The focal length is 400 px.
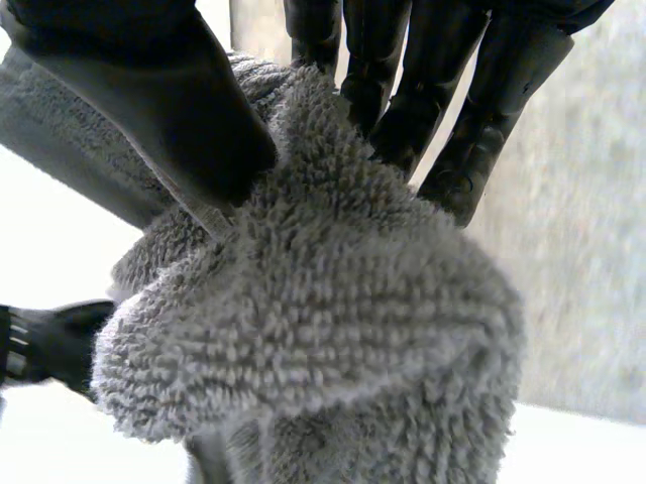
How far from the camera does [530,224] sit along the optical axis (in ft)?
2.079

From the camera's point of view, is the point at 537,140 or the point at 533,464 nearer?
the point at 533,464

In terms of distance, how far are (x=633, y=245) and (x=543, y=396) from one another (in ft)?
0.878

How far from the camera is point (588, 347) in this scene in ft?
1.943

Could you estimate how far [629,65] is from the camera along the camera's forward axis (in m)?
0.556

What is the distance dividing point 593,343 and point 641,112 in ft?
1.109

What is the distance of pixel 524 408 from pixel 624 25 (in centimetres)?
59.1

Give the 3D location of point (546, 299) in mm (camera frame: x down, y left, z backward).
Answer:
(97, -358, -623)

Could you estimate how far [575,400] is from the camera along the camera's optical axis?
60.3 cm

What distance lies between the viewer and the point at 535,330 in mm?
634

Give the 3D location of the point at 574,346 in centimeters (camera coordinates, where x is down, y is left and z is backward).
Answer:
(16.5, -39.0, -60.2)

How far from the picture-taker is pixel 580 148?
0.591 meters

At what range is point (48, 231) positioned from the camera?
694 mm

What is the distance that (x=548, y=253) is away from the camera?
620mm

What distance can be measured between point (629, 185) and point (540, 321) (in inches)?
9.30
